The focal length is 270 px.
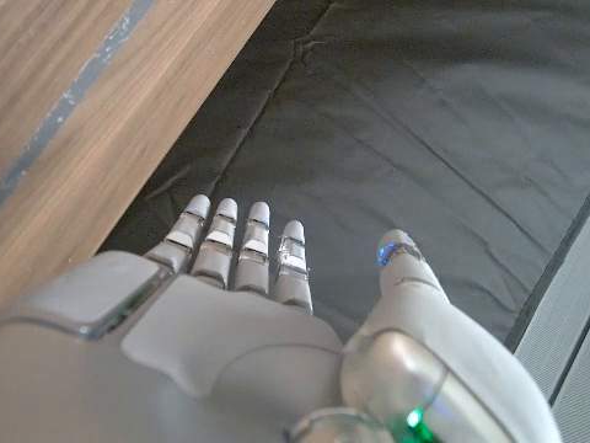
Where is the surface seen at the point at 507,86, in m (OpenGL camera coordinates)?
(0.442, 0.260, -0.609)

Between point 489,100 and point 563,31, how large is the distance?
8.41 inches

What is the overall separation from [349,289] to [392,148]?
285mm

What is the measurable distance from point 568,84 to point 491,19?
0.700 ft

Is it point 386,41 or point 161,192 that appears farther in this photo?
point 386,41

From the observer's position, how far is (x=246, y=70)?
1.712ft

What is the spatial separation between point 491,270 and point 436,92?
0.36m

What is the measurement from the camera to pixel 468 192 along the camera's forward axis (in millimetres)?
592

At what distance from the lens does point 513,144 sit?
611 millimetres

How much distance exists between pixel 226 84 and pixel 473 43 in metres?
0.52

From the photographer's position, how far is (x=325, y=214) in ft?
1.78

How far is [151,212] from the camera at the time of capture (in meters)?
0.45

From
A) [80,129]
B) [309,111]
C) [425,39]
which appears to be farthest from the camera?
[425,39]

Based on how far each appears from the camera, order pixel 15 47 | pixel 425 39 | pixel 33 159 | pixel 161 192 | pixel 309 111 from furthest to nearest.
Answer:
pixel 425 39
pixel 309 111
pixel 161 192
pixel 33 159
pixel 15 47

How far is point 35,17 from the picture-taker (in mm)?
151

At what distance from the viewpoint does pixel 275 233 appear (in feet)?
1.65

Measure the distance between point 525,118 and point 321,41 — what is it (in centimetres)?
45.8

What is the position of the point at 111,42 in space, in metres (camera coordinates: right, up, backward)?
(-0.151, 0.135, -0.219)

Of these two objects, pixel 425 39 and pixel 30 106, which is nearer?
pixel 30 106

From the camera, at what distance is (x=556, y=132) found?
0.63 metres

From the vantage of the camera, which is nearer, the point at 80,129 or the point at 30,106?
the point at 30,106

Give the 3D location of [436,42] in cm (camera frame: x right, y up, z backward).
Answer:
(30.1, 35.2, -61.5)

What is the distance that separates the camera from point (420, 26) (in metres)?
0.62
